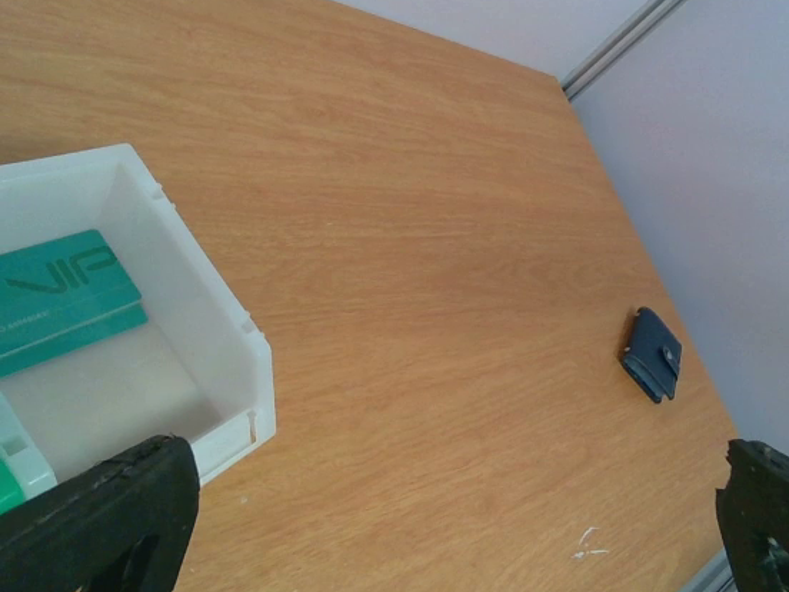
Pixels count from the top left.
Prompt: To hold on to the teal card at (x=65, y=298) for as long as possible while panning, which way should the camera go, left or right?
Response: left

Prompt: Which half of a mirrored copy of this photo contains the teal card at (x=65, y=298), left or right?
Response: right

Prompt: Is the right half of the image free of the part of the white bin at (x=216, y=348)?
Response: yes

